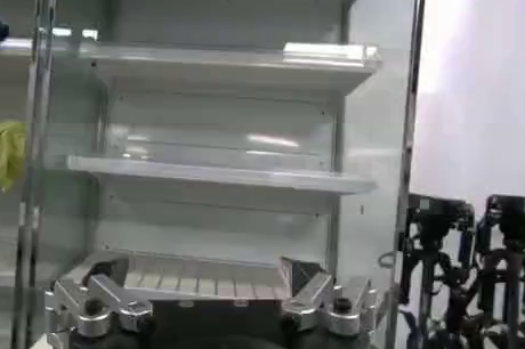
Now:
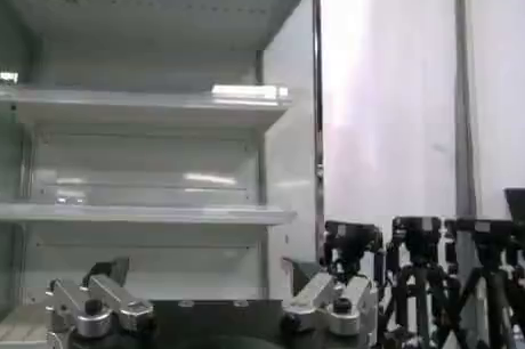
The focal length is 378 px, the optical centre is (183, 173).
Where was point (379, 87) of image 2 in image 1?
[486, 46]
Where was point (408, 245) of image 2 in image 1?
[502, 227]
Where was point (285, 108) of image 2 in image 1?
[372, 70]
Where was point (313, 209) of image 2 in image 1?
[397, 180]
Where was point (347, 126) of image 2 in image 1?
[442, 91]
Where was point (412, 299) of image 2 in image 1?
[501, 284]
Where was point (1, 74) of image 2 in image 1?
[83, 31]
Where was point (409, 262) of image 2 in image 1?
[501, 245]
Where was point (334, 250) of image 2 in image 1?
[413, 225]
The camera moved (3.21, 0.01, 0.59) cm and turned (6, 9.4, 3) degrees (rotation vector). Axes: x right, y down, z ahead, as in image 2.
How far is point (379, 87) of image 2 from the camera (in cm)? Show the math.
Same point in image 1: (486, 46)
Lens distortion: small
Without the rotation = (486, 46) rotated by (-6, -9.4, -3) degrees = (384, 87)
Disparity in x = 384 − 379 = 5 px, too small to triangulate
Depth by eye ≈ 182.1 cm
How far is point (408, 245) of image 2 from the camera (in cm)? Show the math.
Same point in image 1: (502, 227)
Lens distortion: small
Without the rotation = (502, 227) rotated by (-6, -9.4, -3) degrees = (415, 246)
Disparity in x = 415 − 408 = 7 px, too small to triangulate
Depth by eye ≈ 133.1 cm
